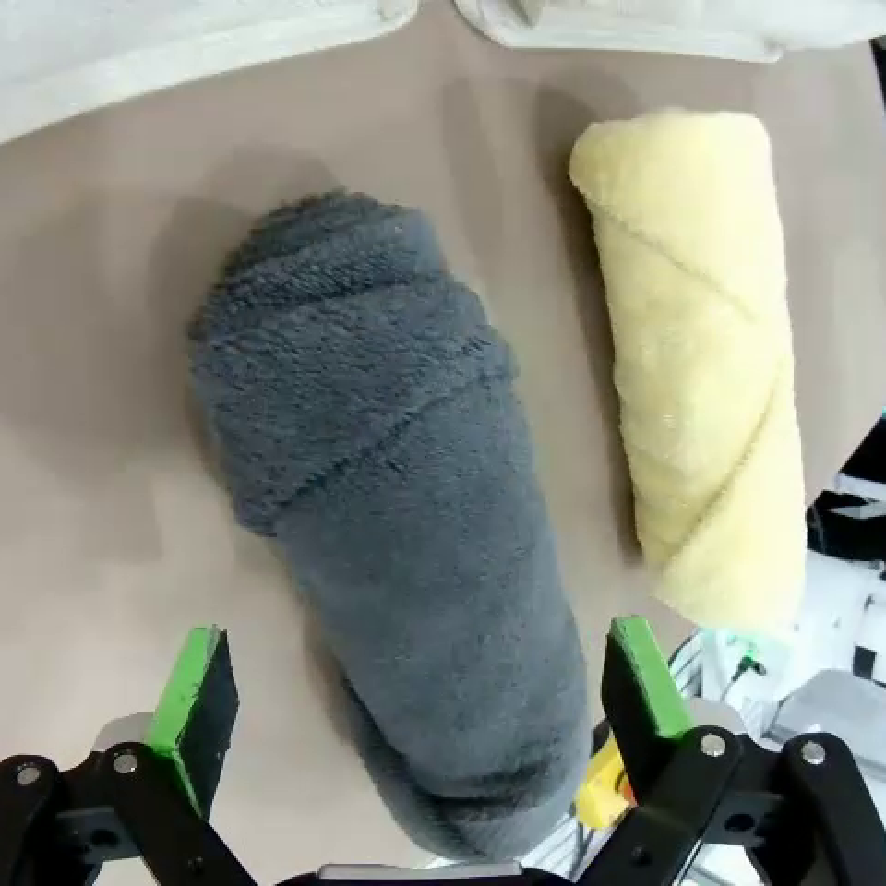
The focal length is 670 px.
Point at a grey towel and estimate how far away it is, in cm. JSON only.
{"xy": [371, 517], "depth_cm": 14.8}
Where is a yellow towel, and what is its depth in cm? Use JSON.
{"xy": [696, 353], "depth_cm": 23.0}
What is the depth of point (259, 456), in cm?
14.4
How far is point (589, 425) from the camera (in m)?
0.28
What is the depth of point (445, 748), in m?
0.17
